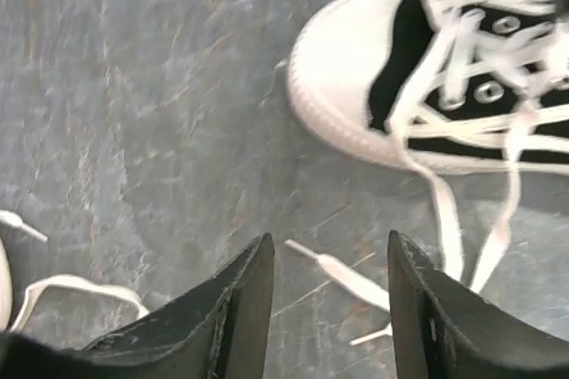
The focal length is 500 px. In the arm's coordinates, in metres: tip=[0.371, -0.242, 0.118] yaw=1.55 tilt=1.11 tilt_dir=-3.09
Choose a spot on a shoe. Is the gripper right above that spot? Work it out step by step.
Shoe: at (432, 78)
Where the gripper would land: (367, 268)
Offset right in the picture ≈ 0.035 m
Offset up in the picture ≈ 0.077 m
Picture right, in the arm's axes = (cos(yaw), sin(yaw)) = (cos(1.55), sin(1.55)) = (0.021, 1.000)
Picture up, in the arm's axes = (-sin(yaw), cos(yaw)) = (-1.000, 0.021)
Move = offset right · picture right + offset up · picture up = 0.035 · (0.021, 1.000) + 0.077 · (-1.000, 0.021) = (-0.076, 0.037) m
New position = tip + move = (0.371, -0.242) + (-0.076, 0.037) = (0.295, -0.205) m
Distance to move = √((-0.076)² + 0.037²) = 0.085 m
Lined up (within 0.02 m)? 0.085 ≥ 0.02, so no
